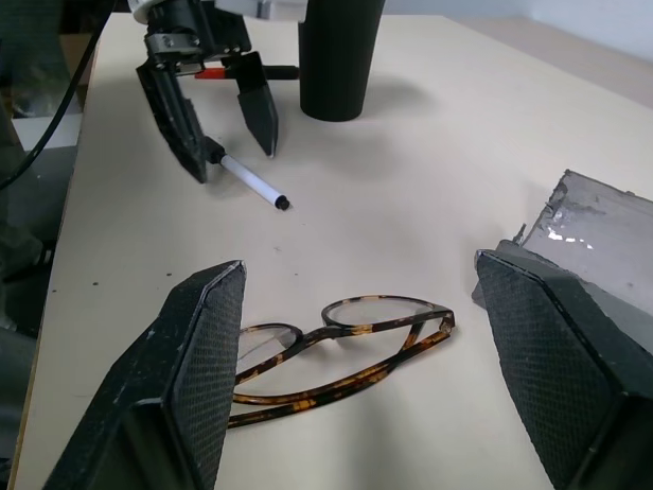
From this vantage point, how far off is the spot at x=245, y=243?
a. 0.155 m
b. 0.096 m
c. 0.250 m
c
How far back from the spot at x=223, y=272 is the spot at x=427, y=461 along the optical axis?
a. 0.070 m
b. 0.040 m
a
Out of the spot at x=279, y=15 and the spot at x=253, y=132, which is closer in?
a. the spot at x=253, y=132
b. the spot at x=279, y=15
b
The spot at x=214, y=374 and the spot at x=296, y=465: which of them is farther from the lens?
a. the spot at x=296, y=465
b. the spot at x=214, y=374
a
